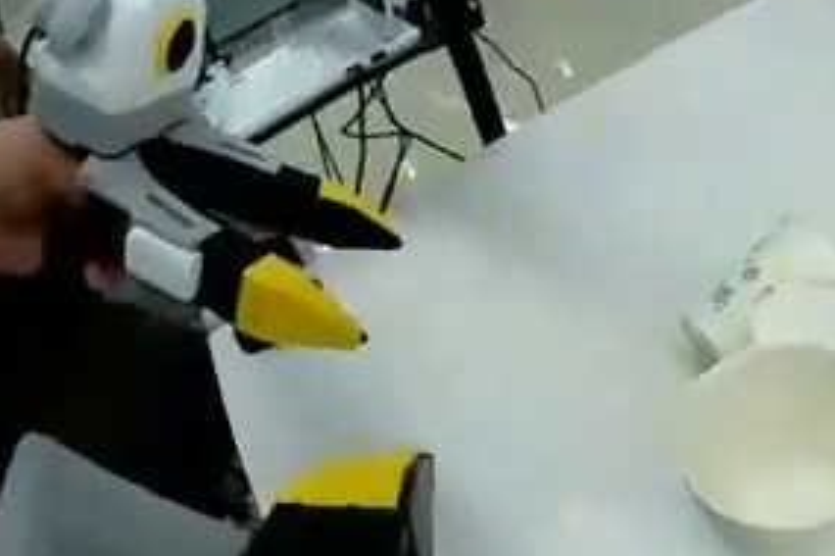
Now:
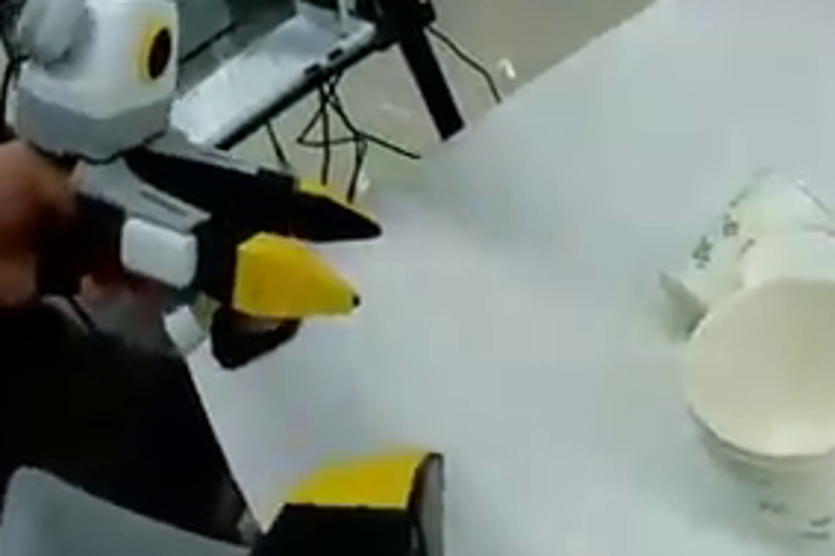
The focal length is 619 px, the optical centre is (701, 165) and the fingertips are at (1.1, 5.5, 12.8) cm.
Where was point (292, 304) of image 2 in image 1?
[293, 333]
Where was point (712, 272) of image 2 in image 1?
[729, 316]
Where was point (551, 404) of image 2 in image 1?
[559, 433]
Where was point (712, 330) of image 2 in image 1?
[715, 388]
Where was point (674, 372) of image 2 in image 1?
[679, 425]
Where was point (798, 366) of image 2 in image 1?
[793, 435]
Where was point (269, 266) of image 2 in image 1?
[272, 295]
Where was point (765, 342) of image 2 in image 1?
[764, 408]
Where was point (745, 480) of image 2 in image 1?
[734, 542]
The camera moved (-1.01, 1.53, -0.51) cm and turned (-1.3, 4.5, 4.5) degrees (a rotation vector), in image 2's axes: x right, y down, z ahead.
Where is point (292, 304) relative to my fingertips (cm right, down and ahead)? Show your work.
Same point in image 1: (293, 333)
Lens distortion: significant, but it mostly cancels in the depth
Corrected for the turn = (293, 333) rotated by (1.3, -4.5, -4.5) degrees = (237, 362)
Parallax in y = 362 - 304 = 58 px
Pixels from centre = 362 - 165 = 197 px
Depth = (focal length * move down - pixels from centre * move ahead) / parallax = (619 * 1.53 - 197 * (-0.51)) / 58 = (947.07 - (-100.47)) / 58 = 1047.54 / 58 = 18.1 cm
Right of the camera ~ -14.5 cm
Down from the camera ~ 4.9 cm
From the fingertips = (right, down, depth) - fingertips = (-14.5, 4.9, 18.1) - (1.1, 5.5, 12.8) = (-15.6, -0.6, 5.3) cm
If I closed now, would that point be between the fingertips? no
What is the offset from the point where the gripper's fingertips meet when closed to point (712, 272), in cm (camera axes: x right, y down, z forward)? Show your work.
Same point in image 1: (729, 316)
Lens distortion: too large to triangulate
Depth ~ 31.5 cm
Right of the camera = (x - centre x) * depth / focal length = (712 - 701) * 31.5 / 619 = 0.6 cm
Down from the camera = (y - centre y) * depth / focal length = (272 - 165) * 31.5 / 619 = 5.4 cm
From the fingertips = (right, down, depth) - fingertips = (0.6, 5.4, 31.5) - (1.1, 5.5, 12.8) = (-0.5, -0.1, 18.7) cm
If I closed now, would that point be between the fingertips? no
